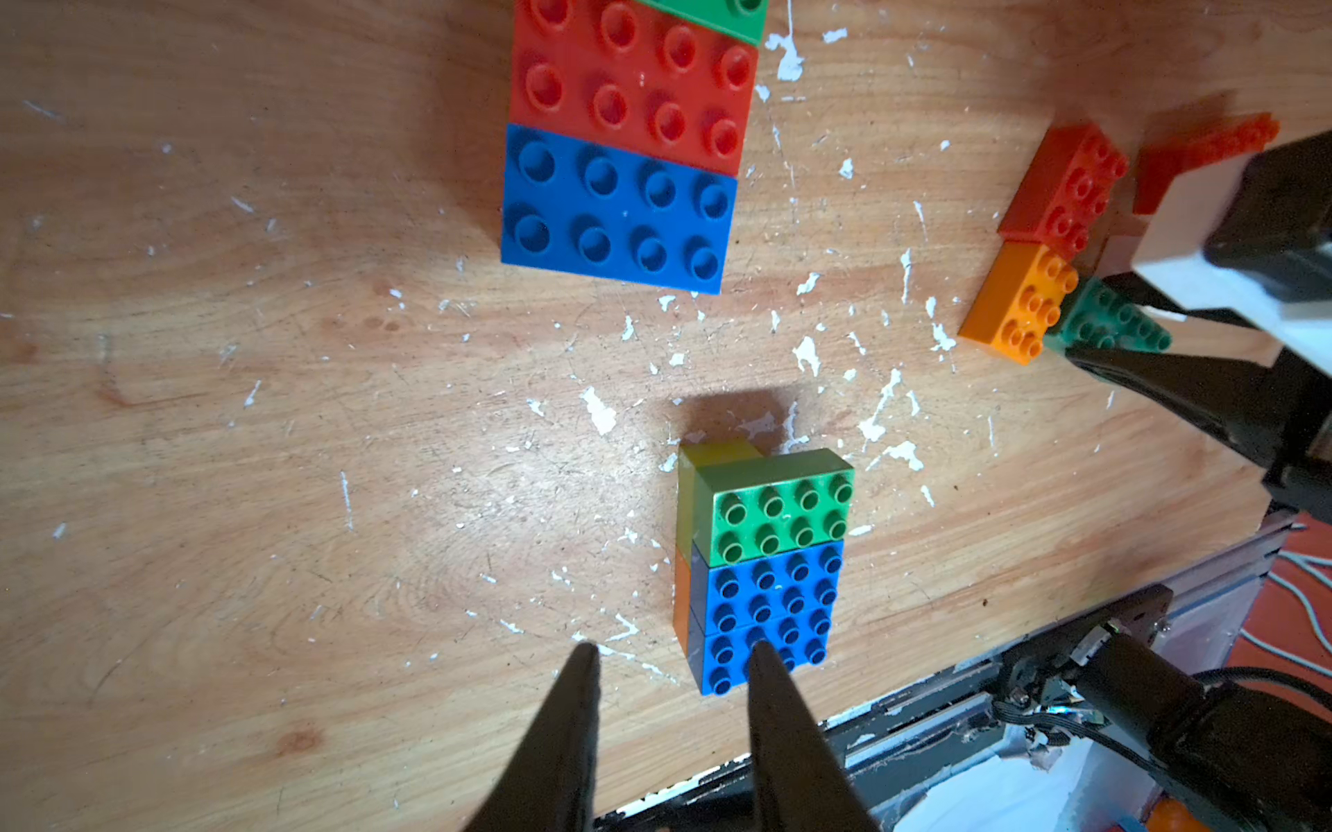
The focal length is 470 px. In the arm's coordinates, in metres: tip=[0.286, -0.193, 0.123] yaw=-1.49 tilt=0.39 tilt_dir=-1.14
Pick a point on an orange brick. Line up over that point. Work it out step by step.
Orange brick: at (1015, 310)
Going straight down, the gripper lands at: (577, 450)
Offset right in the picture ≈ 0.205 m
Offset up in the picture ≈ 0.045 m
Picture right, in the arm's axes = (cos(yaw), sin(yaw)) = (cos(-1.49), sin(-1.49)) = (0.081, -0.997)
Picture up, in the arm's axes = (-sin(yaw), cos(yaw)) = (0.997, 0.081)
Move = offset right × picture right + offset up × picture up = 0.205 × (0.081, -0.997) + 0.045 × (0.997, 0.081) = (0.061, -0.201) m
Goal = tip + move = (0.286, -0.193) + (0.061, -0.201) = (0.347, -0.394) m
Length of the move = √(0.061² + (-0.201)²) = 0.210 m
Lined up to begin with (within 0.02 m)? 0.210 ≥ 0.02, so no
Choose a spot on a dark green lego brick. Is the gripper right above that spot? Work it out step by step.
Dark green lego brick: at (770, 507)
Going straight down, the gripper lands at: (577, 450)
Offset right in the picture ≈ 0.065 m
Offset up in the picture ≈ -0.015 m
Picture right, in the arm's axes = (cos(yaw), sin(yaw)) = (cos(-1.49), sin(-1.49)) = (0.081, -0.997)
Picture up, in the arm's axes = (-sin(yaw), cos(yaw)) = (0.997, 0.081)
Move = offset right × picture right + offset up × picture up = 0.065 × (0.081, -0.997) + (-0.015) × (0.997, 0.081) = (-0.010, -0.066) m
Goal = tip + move = (0.286, -0.193) + (-0.010, -0.066) = (0.276, -0.259) m
Length of the move = √((-0.010)² + (-0.066)²) = 0.067 m
Lined up (within 0.02 m)? 0.067 ≥ 0.02, so no
